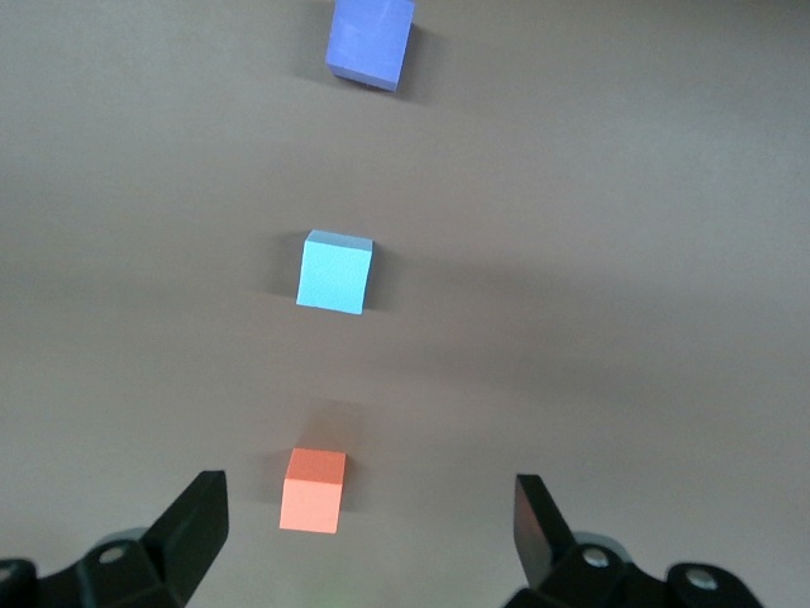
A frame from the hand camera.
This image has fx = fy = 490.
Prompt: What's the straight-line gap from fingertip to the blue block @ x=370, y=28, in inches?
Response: The blue block @ x=370, y=28 is 14.0 in away.

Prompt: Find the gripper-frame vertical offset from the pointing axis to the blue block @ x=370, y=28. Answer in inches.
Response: Shift 9.9 in up.

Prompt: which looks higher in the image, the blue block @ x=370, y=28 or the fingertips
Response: In the image, the blue block @ x=370, y=28 appears higher than the fingertips.

